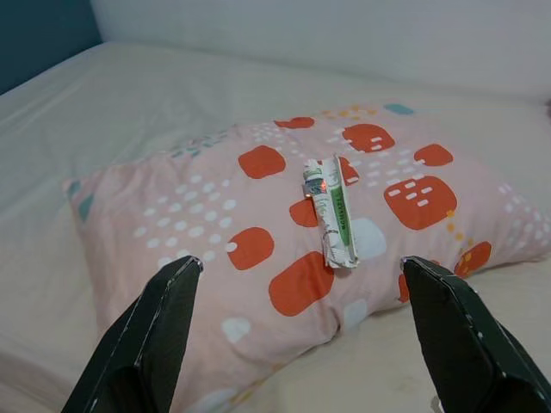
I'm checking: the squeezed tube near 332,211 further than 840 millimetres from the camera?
No

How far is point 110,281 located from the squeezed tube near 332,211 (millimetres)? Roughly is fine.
249

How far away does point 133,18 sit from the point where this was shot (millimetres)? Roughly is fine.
1020

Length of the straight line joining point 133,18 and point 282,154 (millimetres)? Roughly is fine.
854

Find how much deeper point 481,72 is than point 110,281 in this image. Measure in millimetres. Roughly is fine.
461

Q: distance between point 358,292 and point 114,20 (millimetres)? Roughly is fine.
1092

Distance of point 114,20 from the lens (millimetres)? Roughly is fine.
1044

